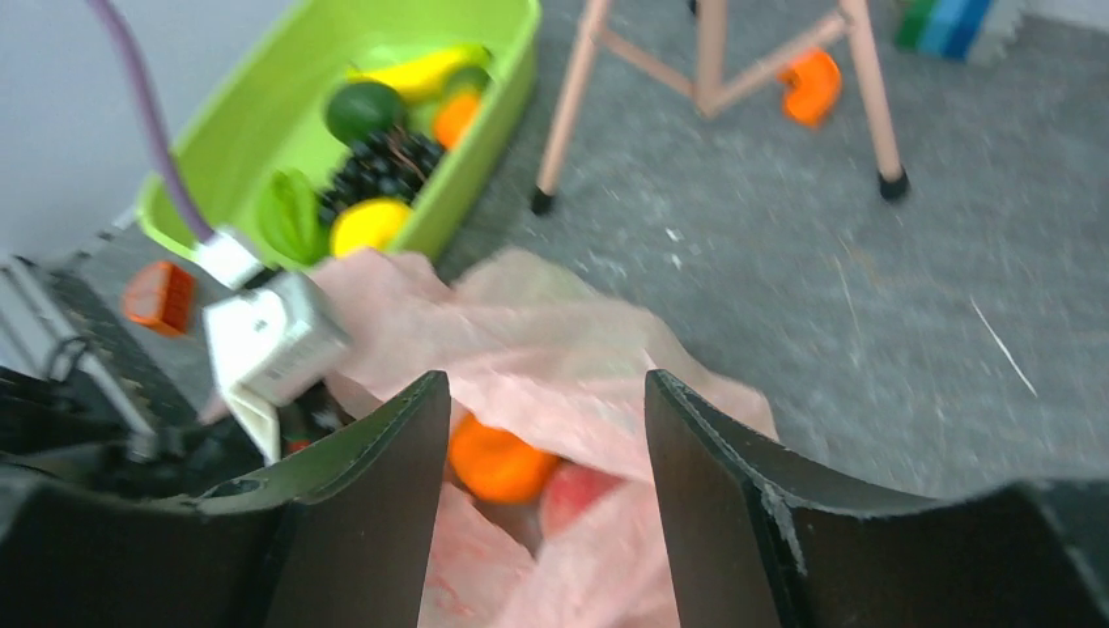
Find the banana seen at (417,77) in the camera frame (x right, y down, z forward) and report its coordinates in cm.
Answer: (-13.2, -23.5, 55.4)
